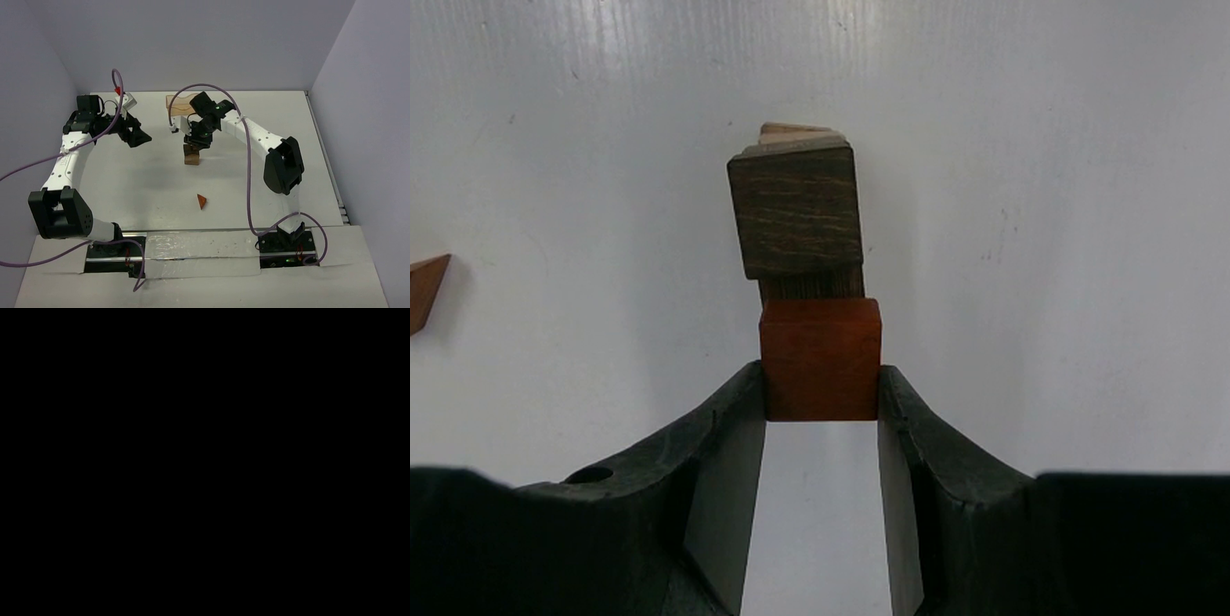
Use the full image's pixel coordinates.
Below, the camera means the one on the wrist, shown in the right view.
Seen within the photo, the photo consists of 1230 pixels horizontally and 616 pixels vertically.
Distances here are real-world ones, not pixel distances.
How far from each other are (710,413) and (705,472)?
2.2cm

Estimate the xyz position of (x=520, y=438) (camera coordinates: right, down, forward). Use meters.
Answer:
(-0.155, 0.067, 0.286)

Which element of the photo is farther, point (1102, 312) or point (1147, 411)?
point (1147, 411)

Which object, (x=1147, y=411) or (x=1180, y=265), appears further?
(x=1147, y=411)

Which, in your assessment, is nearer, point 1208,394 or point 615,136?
point 615,136

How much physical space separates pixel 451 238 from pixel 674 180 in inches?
4.06

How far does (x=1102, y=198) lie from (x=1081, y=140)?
0.102 feet

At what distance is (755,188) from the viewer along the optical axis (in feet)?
0.424

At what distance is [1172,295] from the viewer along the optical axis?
0.277 meters

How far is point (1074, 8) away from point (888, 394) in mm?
204

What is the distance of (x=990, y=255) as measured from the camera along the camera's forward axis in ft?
0.865

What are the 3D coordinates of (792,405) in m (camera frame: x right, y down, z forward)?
(-0.007, 0.025, 0.141)

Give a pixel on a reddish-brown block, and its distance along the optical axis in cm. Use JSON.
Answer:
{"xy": [820, 358], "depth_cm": 13.6}

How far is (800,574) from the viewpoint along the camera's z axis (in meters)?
0.332

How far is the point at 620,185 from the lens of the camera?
0.242 m

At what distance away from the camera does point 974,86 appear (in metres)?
0.235

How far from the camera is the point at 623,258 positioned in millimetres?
254

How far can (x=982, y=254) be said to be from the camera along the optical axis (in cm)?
26.3
